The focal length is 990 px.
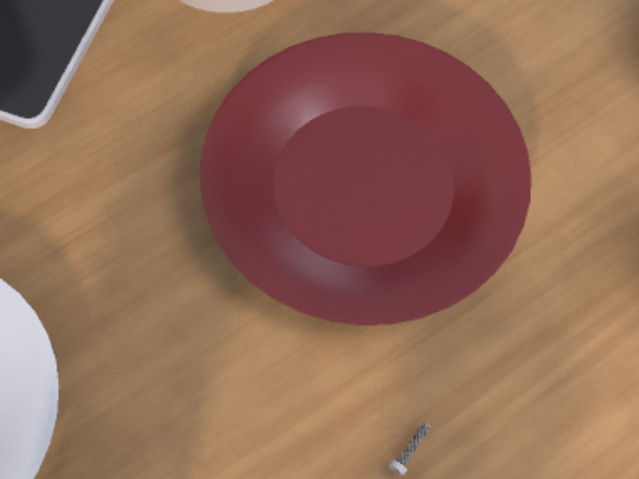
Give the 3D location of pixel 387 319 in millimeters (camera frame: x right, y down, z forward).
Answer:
(30, 35, 435)

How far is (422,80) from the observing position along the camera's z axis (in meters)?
0.494

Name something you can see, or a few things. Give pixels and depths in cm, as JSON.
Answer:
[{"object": "plate", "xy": [366, 179], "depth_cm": 48.0}, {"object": "phone", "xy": [37, 9], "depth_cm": 51.5}]

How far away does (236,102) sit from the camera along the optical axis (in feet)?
1.580

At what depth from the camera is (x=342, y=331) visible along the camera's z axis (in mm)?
452

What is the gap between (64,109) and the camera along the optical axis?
0.499 m

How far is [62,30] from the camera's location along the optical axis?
0.509 meters

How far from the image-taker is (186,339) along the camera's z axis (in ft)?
1.475

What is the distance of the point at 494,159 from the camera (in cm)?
47.5

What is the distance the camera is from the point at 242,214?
46.2cm
